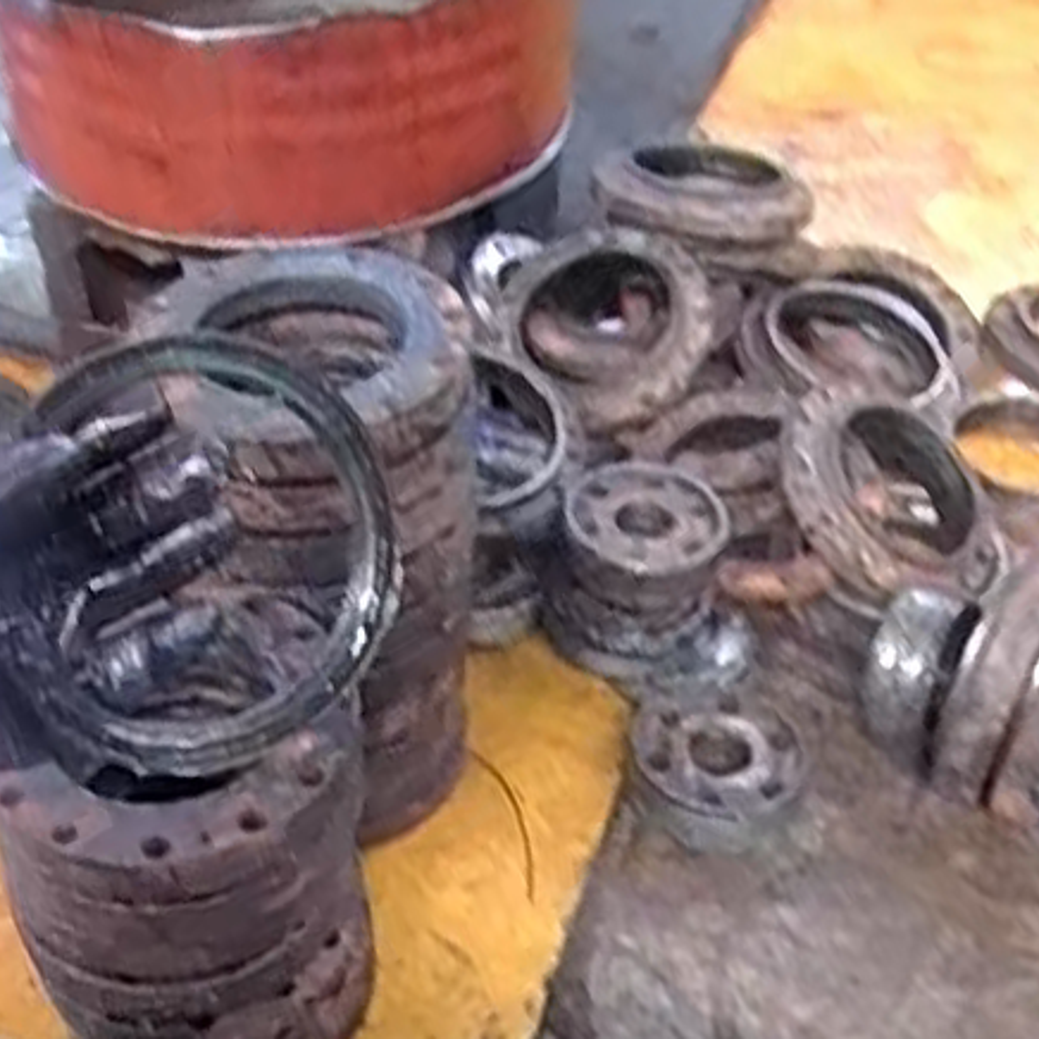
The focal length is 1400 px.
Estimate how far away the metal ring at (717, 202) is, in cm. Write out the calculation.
Opposite edges: (596, 168), (812, 217)
True size ≈ 20.4 cm
Size in the image = √((812 − 596)² + (217 − 168)²) = 221 px
Depth = focal length × true size ÷ size in the image = 1400 × 20.4 ÷ 221 = 129.2 cm
